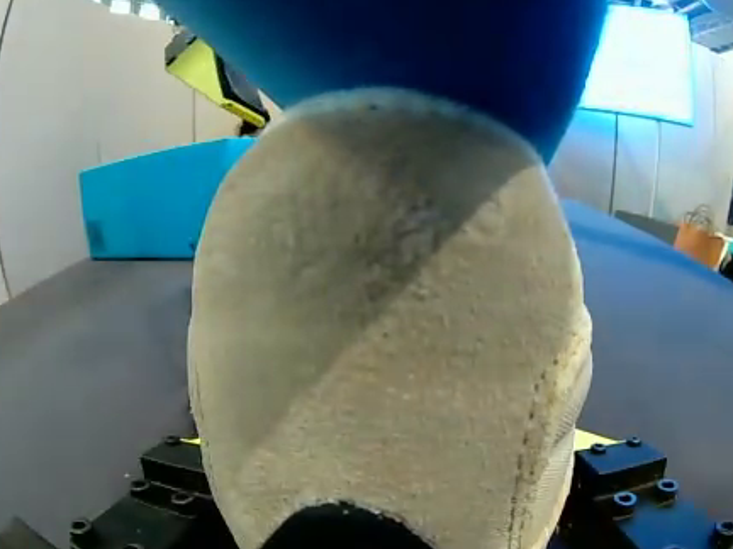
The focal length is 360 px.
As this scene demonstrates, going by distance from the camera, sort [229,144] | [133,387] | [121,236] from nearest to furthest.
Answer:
[133,387] < [229,144] < [121,236]

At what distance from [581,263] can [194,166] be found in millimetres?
463

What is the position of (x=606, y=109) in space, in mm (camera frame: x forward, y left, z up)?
(1404, -1207, 879)

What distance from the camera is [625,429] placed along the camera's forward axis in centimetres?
12.6

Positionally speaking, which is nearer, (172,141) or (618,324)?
(618,324)

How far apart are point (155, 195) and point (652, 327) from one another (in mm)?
541

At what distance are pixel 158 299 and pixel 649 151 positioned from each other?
2.215m

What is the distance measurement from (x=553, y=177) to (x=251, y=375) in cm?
224.6

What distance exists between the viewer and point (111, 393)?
0.166 m

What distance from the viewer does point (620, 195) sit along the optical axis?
171.8 centimetres

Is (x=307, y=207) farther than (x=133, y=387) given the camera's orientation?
No

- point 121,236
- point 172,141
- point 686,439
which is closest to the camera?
point 686,439

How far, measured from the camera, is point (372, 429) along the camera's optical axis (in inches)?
1.72

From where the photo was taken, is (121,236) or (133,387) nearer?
(133,387)

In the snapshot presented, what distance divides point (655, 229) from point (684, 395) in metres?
1.442

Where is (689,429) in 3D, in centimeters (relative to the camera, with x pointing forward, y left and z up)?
(11.2, -16.0, -7.8)

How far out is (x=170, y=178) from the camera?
379 millimetres

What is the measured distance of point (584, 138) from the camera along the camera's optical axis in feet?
5.653

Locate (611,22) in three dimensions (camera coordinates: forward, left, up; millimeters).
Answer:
(1199, -1227, 1360)

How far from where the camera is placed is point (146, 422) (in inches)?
5.80

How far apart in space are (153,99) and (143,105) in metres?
0.096

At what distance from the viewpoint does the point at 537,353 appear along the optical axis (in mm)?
44

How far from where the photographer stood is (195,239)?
15.89 inches
